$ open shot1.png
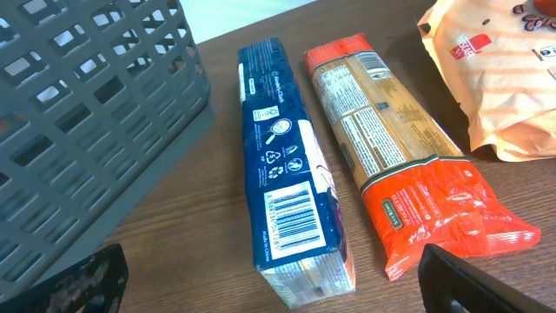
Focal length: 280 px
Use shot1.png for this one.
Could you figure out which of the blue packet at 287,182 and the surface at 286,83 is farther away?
the surface at 286,83
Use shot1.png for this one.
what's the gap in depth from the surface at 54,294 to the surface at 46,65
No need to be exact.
~13 centimetres
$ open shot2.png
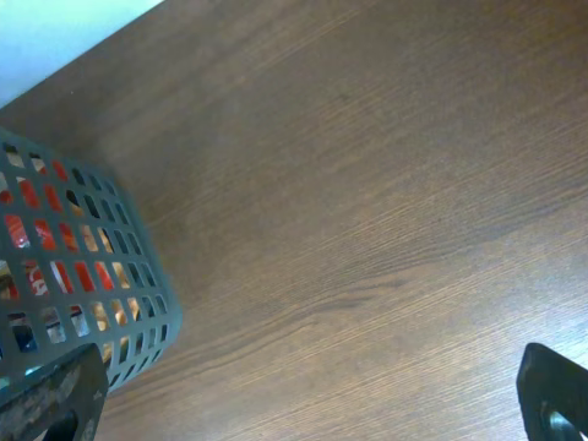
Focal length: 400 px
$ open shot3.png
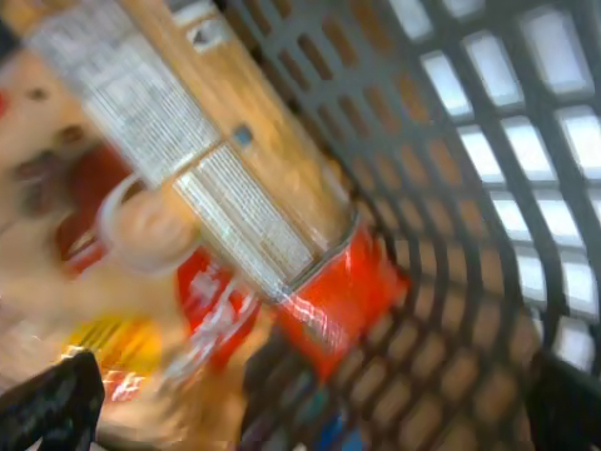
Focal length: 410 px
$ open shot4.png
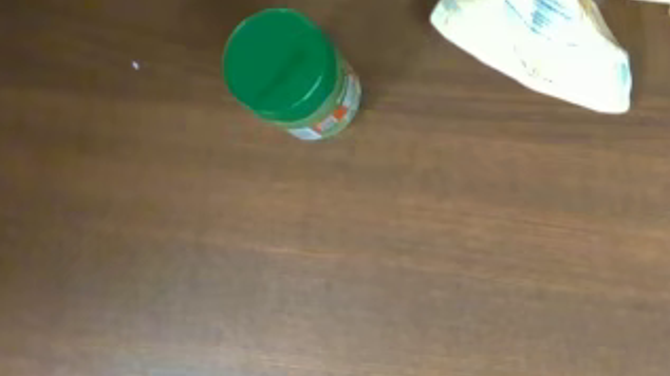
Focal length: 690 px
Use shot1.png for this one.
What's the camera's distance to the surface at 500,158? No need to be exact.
~22 centimetres
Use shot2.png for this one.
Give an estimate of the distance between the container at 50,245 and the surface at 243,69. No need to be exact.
~27 centimetres
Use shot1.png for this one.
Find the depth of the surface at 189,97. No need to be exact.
~32 centimetres
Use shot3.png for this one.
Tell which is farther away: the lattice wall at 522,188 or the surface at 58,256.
the surface at 58,256
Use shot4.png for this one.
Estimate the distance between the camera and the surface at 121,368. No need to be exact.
~52 centimetres
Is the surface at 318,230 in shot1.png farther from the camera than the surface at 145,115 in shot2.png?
nope
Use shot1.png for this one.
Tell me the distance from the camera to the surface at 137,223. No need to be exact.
~30 centimetres
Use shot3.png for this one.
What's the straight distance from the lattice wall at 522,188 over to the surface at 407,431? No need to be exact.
~13 centimetres
